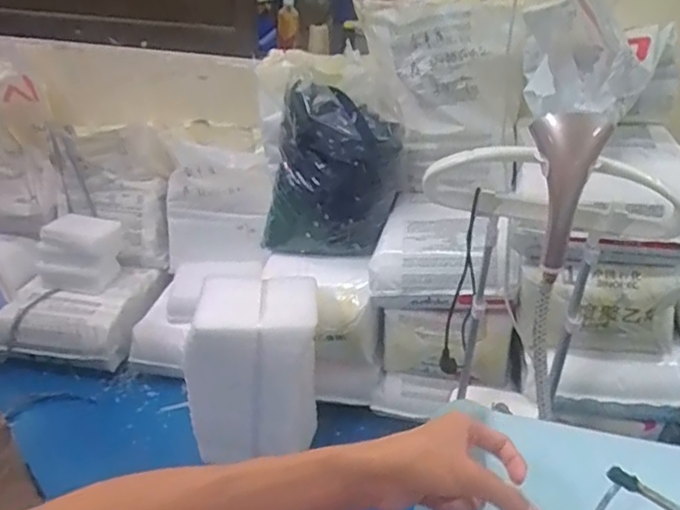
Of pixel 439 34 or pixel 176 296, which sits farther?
pixel 176 296

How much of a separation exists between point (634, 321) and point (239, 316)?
2.887 feet

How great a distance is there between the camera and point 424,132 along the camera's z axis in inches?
65.18

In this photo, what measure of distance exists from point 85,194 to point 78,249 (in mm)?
260

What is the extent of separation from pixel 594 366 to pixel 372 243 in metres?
0.61

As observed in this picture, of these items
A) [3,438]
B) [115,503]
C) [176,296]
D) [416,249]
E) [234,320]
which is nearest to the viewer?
[115,503]

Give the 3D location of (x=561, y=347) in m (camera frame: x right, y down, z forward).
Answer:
(0.450, 0.188, 1.217)

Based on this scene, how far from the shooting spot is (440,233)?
151.3cm

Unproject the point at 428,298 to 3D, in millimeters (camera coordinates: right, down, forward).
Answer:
(220, 107, 1488)

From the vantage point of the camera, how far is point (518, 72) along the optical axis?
151.0cm

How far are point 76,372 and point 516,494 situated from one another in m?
1.67

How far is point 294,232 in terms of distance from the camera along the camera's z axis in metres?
1.61

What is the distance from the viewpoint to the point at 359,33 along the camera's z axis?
201.9cm

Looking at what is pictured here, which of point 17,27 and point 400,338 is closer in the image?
point 400,338

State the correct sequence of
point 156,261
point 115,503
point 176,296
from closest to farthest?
1. point 115,503
2. point 176,296
3. point 156,261

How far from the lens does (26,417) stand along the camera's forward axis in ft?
5.66

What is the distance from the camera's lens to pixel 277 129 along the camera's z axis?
5.587 feet

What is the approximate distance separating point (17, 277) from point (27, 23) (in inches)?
35.22

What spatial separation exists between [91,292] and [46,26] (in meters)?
0.97

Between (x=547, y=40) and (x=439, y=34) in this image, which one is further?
(x=439, y=34)

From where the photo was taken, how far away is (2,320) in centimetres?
186.2

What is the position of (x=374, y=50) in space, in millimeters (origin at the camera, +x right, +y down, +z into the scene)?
(103, -606, 1775)

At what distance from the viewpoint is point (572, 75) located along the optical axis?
54.80 inches
